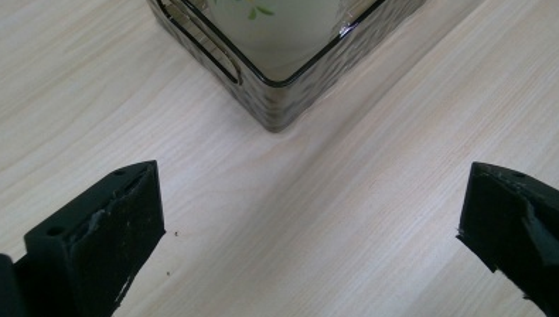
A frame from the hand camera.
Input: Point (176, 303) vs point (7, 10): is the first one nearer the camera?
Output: yes
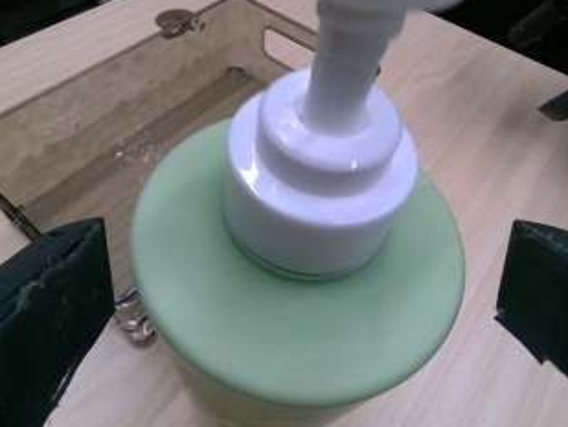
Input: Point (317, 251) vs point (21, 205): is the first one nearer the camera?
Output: yes
